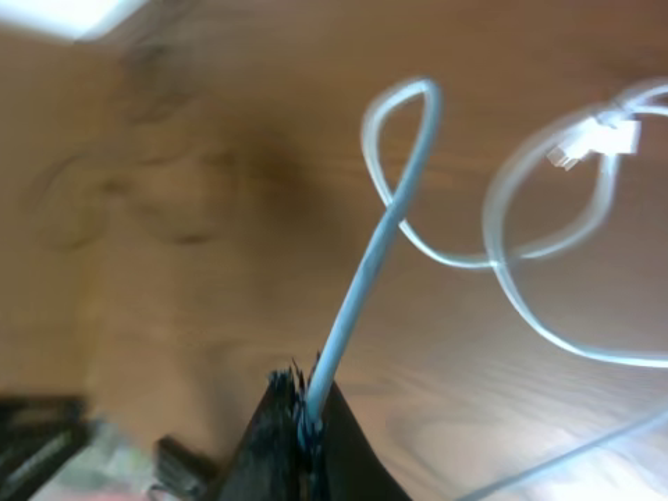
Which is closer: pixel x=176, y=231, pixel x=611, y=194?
Pixel x=611, y=194
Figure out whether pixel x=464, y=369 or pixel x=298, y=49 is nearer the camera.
Pixel x=464, y=369
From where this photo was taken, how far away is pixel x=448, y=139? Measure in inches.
Approximately 14.1 in
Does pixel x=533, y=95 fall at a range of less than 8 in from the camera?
No
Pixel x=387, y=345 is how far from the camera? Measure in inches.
Approximately 16.2 in
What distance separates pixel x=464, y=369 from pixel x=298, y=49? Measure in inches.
Approximately 13.5 in
